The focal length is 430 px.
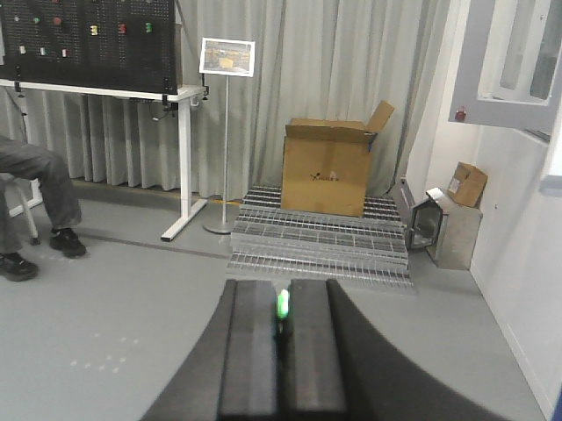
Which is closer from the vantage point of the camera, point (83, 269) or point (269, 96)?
point (83, 269)

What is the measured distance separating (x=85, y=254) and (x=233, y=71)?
4.087 feet

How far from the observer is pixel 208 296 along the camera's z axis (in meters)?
1.99

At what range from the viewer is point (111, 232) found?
2.54 meters

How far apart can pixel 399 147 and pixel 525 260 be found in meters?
1.23

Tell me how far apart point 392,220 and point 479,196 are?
0.47m

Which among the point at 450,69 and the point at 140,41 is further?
the point at 450,69

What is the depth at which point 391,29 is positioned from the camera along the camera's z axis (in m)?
2.63

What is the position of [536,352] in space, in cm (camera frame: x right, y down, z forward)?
(93.7, 57.0, 159.5)

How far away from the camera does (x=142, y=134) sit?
305.7cm

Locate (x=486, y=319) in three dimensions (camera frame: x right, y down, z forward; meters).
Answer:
(0.938, 0.561, 1.984)

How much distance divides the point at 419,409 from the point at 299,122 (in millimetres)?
2793

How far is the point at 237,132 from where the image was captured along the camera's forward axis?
2.95 metres

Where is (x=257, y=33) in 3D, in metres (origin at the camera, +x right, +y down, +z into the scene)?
(-0.139, -1.024, 2.741)

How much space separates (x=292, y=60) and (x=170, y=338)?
1891mm

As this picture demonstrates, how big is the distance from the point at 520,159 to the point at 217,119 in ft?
6.08

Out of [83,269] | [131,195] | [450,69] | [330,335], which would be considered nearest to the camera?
[330,335]

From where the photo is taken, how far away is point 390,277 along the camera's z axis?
224.2cm

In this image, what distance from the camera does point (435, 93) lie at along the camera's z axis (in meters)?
2.69

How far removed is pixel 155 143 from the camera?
10.119 ft

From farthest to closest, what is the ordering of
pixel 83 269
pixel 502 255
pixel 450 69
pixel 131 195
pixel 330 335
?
pixel 131 195 > pixel 450 69 > pixel 83 269 > pixel 502 255 > pixel 330 335

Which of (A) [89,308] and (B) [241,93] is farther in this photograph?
(B) [241,93]

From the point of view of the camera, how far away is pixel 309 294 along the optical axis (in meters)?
0.11
